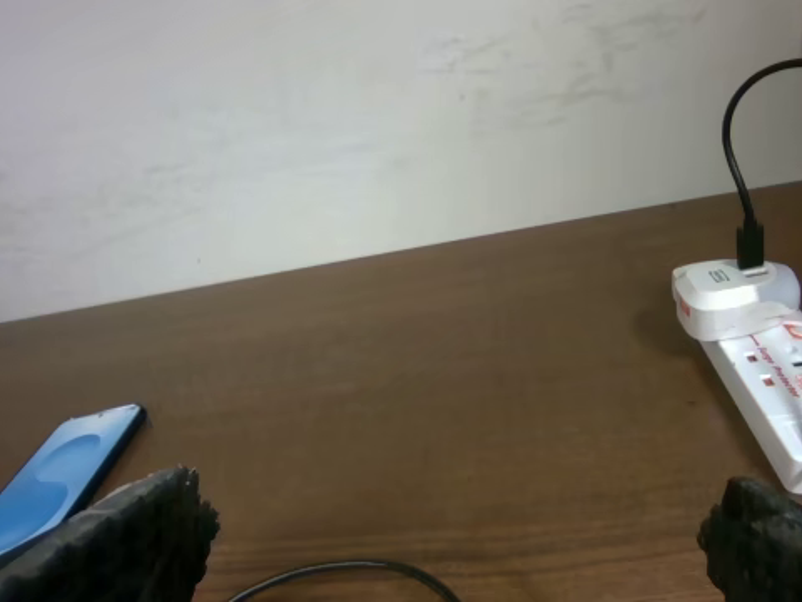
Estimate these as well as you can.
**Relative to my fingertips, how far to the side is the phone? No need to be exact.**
288 millimetres to the left

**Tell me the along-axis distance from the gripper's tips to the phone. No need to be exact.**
210 millimetres

